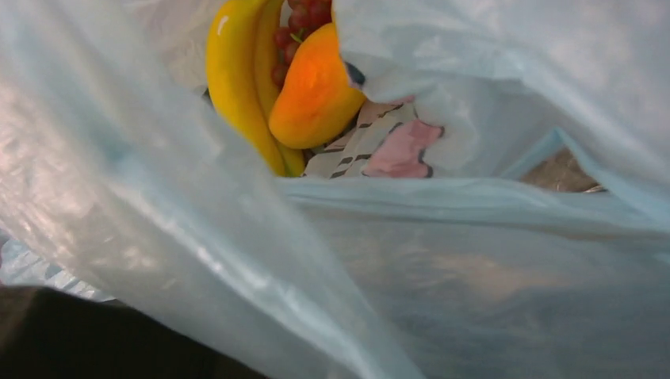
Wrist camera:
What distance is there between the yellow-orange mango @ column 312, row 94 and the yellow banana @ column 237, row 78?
0.071 metres
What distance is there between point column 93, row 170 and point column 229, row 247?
0.043 metres
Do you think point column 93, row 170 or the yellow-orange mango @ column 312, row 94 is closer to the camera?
point column 93, row 170
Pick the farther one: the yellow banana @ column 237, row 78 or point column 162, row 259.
the yellow banana @ column 237, row 78
